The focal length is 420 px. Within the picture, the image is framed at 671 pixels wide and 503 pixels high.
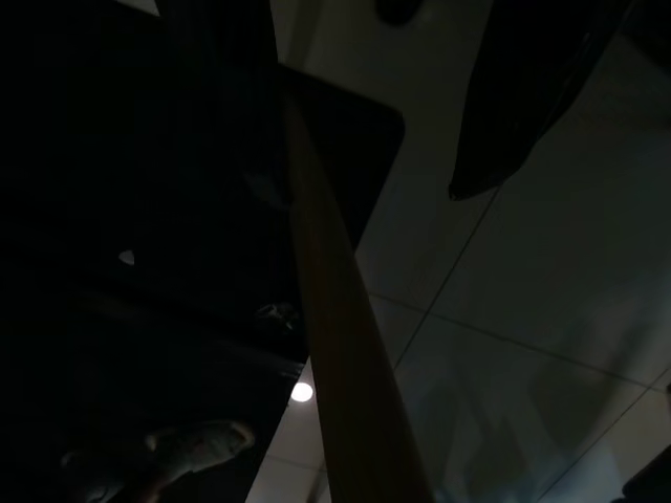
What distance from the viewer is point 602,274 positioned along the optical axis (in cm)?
85.2

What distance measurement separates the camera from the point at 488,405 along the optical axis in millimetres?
1003

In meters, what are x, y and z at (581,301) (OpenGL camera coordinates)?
(0.531, -0.096, -0.877)

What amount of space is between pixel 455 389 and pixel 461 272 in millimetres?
311

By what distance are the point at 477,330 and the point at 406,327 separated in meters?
0.158

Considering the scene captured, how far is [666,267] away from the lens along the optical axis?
0.844 metres

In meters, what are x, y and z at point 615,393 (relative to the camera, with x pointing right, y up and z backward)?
(0.677, -0.328, -0.979)

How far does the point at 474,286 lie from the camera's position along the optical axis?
2.852 feet

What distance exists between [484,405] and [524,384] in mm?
107

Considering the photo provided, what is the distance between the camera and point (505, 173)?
8.5cm

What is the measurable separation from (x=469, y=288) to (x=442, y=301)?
0.060 meters

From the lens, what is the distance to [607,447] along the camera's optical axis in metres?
1.059

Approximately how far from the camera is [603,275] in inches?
33.57

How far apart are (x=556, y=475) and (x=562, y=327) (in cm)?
49.8

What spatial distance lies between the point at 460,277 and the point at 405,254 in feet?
0.426

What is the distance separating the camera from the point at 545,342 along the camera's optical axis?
0.921 meters

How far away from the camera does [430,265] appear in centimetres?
85.4

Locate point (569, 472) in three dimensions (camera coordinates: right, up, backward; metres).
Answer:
(0.642, -0.584, -1.107)
